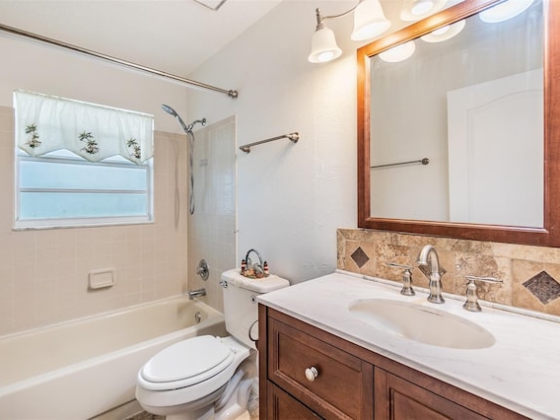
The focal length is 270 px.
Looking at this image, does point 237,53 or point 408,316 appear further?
point 237,53

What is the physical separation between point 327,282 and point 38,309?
2.08 meters

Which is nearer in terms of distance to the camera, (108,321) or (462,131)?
(462,131)

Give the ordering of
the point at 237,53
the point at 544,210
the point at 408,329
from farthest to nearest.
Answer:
the point at 237,53 > the point at 408,329 > the point at 544,210

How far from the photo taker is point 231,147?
6.37 feet

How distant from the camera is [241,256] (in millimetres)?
1878

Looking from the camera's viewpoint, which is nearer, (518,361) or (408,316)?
(518,361)

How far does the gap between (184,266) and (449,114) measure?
2356 mm

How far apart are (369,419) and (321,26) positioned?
4.44ft

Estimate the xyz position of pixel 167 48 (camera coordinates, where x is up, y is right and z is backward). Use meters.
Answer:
(1.20, -0.84, -2.01)

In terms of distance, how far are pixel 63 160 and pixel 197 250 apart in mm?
1220

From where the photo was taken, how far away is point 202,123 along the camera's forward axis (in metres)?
2.25

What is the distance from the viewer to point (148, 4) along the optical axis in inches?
60.1

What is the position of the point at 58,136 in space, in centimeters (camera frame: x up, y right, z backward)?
(52, -158, -193)

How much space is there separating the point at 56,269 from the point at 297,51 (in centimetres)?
220

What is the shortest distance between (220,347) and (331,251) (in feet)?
2.66

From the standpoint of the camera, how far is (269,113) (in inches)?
63.6

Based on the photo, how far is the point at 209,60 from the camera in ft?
7.10

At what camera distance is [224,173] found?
203 cm

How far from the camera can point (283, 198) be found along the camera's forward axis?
5.06 ft

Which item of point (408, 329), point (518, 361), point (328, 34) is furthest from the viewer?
point (328, 34)

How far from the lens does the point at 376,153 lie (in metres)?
1.15

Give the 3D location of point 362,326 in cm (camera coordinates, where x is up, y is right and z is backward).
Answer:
(-31, 22, -71)
